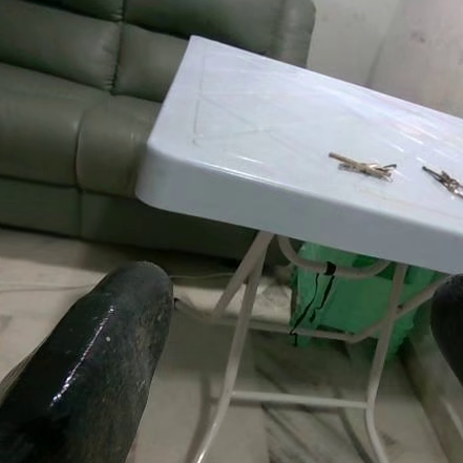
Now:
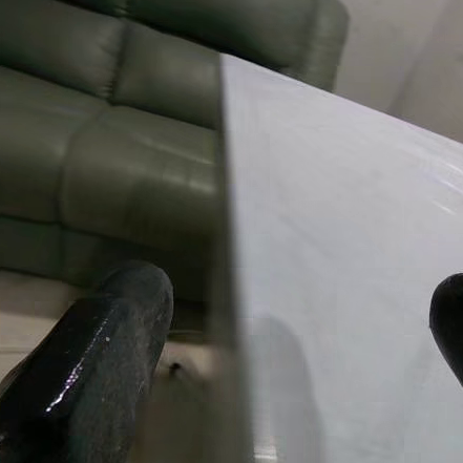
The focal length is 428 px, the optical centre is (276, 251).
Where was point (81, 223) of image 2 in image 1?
[93, 184]
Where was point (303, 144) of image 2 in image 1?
[231, 82]
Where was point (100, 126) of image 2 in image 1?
[104, 108]
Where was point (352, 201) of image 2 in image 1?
[249, 105]
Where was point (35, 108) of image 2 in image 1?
[52, 97]
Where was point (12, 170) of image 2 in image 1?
[37, 143]
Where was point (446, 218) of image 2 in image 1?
[321, 120]
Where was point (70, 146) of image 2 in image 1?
[81, 122]
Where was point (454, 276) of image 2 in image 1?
on the gripper
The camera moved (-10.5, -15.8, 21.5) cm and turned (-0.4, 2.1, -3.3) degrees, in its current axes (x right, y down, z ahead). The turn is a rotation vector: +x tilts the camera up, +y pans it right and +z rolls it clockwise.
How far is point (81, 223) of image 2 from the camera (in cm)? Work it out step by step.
Match in image 1: (93, 184)
Lens distortion: small
Without the rotation = (93, 184) rotated by (0.4, -2.1, 3.3) degrees = (78, 169)
Disparity in y = 169 - 223 = -54 px
Pixels from centre = 169 - 251 = -82 px
Depth = (focal length * move down - pixels from centre * move ahead) / disparity = (428 * (-15.8) - (-82) * 21.5) / (-54) = (-6762.4 - (-1763)) / (-54) = -4999.4 / (-54) = 92.6 cm
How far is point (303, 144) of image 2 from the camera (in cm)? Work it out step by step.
Match in image 1: (231, 82)
Lens distortion: small
Without the rotation = (231, 82) rotated by (0.4, -2.1, 3.3) degrees = (225, 75)
Disparity in x = 225 - 303 = -78 px
Pixels from centre = 225 - 276 = -51 px
Depth = (focal length * move right - pixels from centre * move ahead) / disparity = (428 * (-10.5) - (-51) * 21.5) / (-78) = (-4494 - (-1096.5)) / (-78) = -3397.5 / (-78) = 43.6 cm
